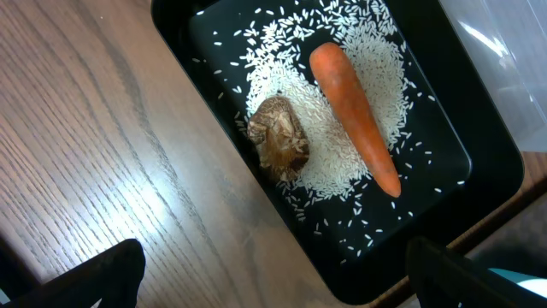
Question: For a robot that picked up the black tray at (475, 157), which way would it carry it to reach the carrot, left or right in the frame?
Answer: Left.

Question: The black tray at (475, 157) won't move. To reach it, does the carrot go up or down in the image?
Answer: Down.

